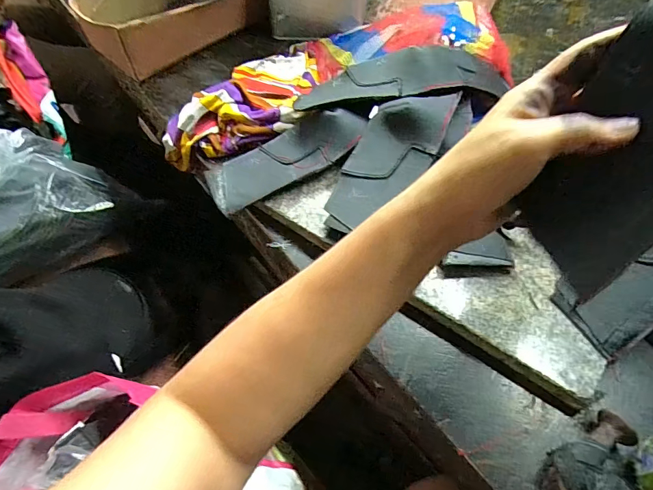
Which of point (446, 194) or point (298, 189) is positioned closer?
point (446, 194)

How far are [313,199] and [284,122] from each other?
4.80 inches

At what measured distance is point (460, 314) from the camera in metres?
0.37

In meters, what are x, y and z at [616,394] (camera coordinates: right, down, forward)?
(0.248, 0.128, 0.351)

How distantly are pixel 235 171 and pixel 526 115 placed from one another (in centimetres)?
32.8

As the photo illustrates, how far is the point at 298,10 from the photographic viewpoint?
64.4 centimetres

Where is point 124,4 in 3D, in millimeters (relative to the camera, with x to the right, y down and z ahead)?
(-333, -396, 675)

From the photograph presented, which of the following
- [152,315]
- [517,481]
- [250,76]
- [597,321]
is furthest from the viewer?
[152,315]

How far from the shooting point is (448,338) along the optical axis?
1.243 feet

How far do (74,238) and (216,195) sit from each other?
15.87 inches

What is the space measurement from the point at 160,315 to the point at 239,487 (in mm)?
442

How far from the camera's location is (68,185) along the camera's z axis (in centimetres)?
68.3

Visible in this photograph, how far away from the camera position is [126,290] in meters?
0.64

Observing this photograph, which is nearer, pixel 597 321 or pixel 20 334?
pixel 597 321

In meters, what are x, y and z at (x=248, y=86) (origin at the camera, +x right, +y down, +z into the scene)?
(-0.102, -0.209, 0.541)

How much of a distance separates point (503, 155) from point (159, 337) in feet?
1.90

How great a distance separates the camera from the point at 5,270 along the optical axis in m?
0.63

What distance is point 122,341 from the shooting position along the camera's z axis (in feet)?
1.88

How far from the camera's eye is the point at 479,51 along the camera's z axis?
58.2 centimetres

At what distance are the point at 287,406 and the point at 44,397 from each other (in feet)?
1.10

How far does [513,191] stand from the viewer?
0.768ft

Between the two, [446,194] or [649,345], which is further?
[649,345]

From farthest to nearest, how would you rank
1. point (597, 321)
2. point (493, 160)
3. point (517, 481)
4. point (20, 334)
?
point (20, 334)
point (597, 321)
point (517, 481)
point (493, 160)
